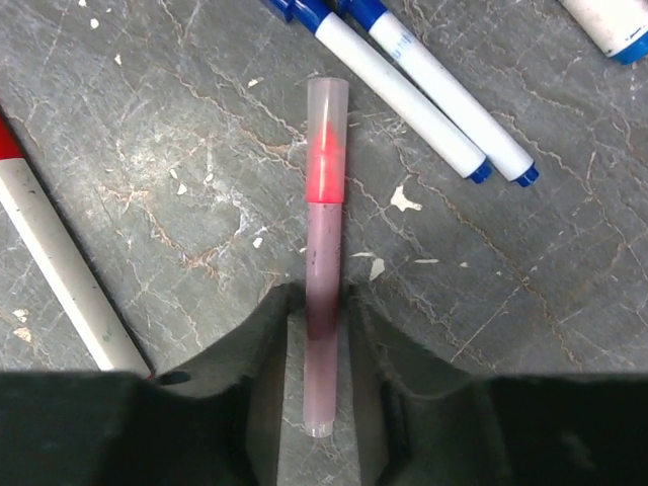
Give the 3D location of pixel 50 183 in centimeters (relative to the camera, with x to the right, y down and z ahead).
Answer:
(-9.4, -2.0, 15.0)

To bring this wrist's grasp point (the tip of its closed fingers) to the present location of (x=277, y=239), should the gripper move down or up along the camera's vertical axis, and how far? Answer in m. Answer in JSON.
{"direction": "up", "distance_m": 0.018}

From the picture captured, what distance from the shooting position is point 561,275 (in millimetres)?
153

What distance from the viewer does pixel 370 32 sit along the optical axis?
5.38 inches

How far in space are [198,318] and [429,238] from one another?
86mm

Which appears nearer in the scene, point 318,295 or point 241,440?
point 241,440

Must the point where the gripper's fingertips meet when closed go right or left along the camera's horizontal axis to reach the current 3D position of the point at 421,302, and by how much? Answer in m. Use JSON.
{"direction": "right", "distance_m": 0.036}

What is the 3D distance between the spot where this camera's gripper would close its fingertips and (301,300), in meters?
0.008

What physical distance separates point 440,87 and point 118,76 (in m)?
0.106

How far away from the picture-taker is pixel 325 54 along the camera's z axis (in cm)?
14.4

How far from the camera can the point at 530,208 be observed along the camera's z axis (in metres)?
0.150

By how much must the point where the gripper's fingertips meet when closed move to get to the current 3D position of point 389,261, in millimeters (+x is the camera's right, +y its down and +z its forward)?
(25, -11, 3)

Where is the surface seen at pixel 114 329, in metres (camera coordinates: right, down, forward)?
(-0.072, 0.030, 0.150)

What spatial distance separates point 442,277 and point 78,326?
4.96 inches

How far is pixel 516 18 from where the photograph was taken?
143 millimetres

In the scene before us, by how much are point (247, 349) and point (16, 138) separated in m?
0.121

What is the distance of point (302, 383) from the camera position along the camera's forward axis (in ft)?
0.518

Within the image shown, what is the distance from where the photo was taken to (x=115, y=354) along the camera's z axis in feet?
0.483

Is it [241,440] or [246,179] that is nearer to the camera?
[241,440]

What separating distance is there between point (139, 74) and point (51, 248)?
0.213 ft

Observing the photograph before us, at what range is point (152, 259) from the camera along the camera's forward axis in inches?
6.01

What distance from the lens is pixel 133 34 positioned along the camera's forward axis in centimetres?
14.4

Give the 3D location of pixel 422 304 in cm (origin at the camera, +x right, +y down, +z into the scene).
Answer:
(3.5, 2.2, 15.4)

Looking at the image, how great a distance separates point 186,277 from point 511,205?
0.379 ft
